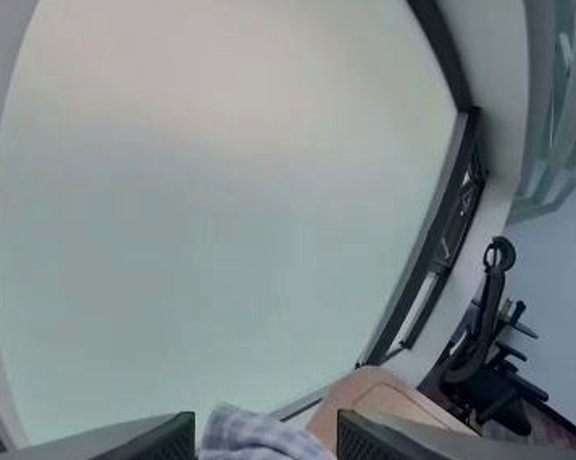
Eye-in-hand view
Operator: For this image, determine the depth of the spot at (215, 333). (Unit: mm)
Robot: About 536mm.
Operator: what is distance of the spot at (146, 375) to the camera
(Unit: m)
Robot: About 0.425m.
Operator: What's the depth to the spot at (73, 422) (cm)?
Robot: About 30.4cm.
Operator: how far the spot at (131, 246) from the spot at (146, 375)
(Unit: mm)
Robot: About 307mm.
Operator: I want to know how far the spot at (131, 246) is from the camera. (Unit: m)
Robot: About 0.368m.
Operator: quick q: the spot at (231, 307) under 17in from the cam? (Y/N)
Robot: N.
